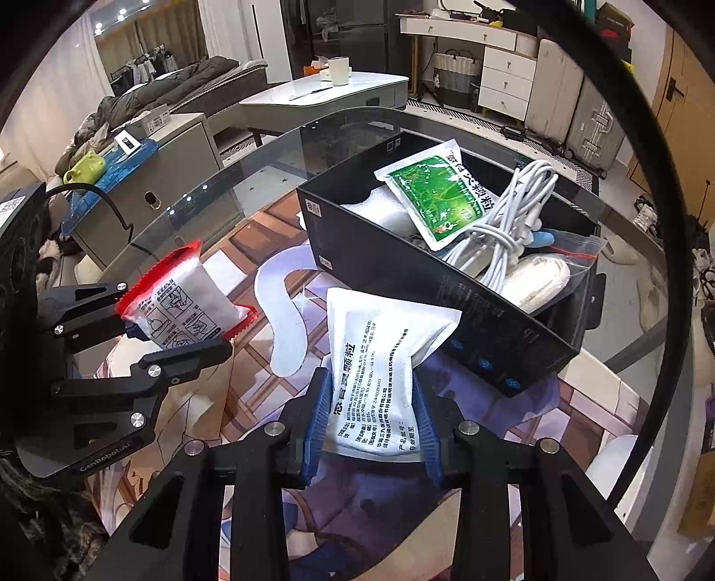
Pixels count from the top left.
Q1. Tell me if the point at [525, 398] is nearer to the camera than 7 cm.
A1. nope

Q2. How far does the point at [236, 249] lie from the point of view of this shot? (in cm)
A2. 21.3

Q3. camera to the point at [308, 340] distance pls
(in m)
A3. 0.166

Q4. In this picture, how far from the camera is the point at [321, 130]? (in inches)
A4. 15.7

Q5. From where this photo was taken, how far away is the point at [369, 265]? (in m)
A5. 0.150

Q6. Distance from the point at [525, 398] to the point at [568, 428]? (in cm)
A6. 4.3

